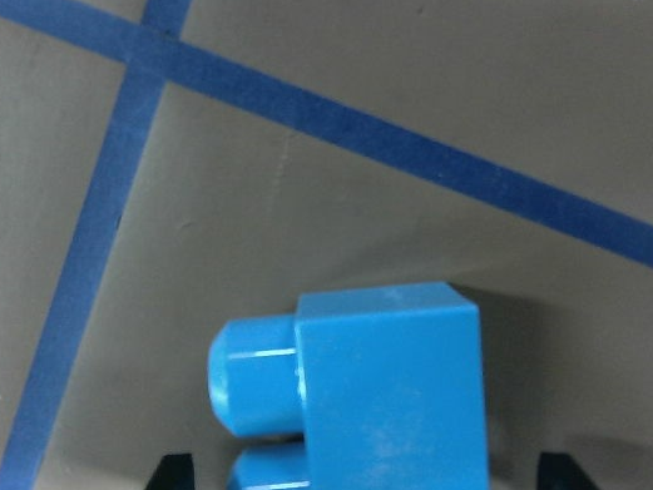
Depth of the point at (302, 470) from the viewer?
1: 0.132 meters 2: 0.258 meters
1

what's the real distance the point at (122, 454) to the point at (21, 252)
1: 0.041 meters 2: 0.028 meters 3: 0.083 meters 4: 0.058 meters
4

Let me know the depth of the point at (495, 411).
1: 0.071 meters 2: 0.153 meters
2

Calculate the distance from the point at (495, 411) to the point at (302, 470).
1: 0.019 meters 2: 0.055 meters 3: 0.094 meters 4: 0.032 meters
2

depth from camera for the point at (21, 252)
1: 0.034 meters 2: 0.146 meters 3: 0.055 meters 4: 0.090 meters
2

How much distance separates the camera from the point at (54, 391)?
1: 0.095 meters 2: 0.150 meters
2

